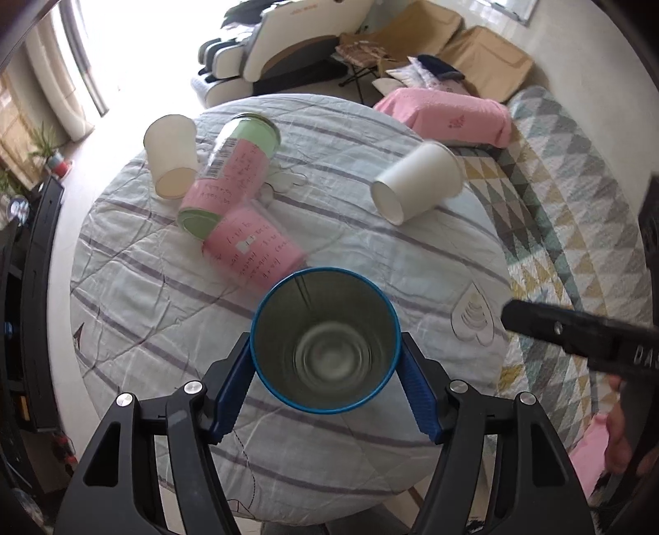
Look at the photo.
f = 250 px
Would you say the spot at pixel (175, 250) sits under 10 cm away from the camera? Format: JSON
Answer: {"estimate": false}
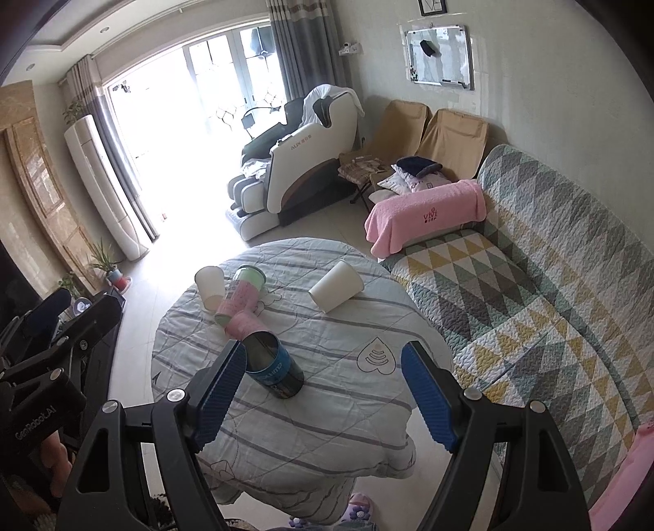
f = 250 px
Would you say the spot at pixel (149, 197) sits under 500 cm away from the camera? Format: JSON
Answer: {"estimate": true}
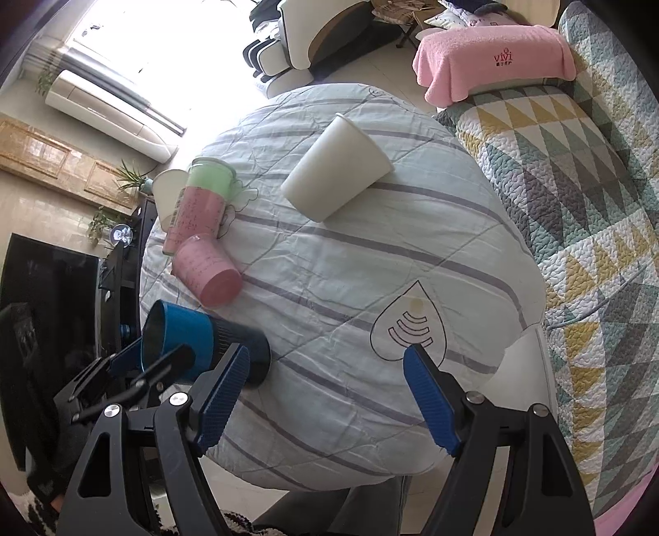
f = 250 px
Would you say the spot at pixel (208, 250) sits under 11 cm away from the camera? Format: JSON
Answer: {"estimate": false}
